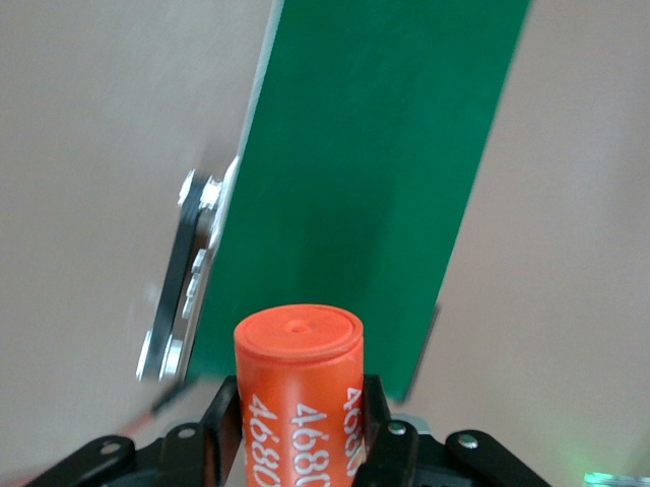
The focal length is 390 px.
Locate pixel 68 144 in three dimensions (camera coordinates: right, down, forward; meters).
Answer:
(-0.171, -0.068, 0.257)

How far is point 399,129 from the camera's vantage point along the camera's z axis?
0.24 metres

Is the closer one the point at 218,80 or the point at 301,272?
the point at 301,272

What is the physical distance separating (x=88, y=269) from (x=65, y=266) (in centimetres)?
1.5

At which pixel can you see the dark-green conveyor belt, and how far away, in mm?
(376, 152), 236 mm

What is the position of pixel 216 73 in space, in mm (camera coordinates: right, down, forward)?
(-77, -121, 271)

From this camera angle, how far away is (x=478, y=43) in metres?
0.24

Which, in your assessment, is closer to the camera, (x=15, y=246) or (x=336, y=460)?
(x=336, y=460)

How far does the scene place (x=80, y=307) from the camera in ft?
0.91

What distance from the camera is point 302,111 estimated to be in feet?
0.73

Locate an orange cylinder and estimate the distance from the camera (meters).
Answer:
(300, 396), 0.126 meters

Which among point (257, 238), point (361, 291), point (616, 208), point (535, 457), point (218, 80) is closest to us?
point (257, 238)

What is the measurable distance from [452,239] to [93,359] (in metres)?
0.27

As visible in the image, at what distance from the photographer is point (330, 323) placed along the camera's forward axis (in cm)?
14.7

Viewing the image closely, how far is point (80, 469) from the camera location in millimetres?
98

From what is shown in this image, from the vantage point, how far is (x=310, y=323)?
148mm

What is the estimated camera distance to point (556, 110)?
34.5cm

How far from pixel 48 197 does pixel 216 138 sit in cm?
11.8

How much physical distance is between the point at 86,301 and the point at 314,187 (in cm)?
18.6
